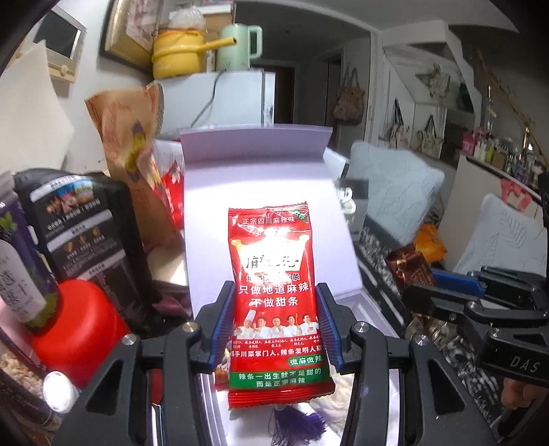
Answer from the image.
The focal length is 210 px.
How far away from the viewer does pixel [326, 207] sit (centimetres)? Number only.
29.4
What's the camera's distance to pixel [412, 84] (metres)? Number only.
1.390
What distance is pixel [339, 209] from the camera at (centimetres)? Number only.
29.8
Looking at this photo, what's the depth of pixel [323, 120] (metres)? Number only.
2.704
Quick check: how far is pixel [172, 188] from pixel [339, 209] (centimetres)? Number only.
28.9
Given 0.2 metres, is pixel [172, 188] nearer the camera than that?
nope
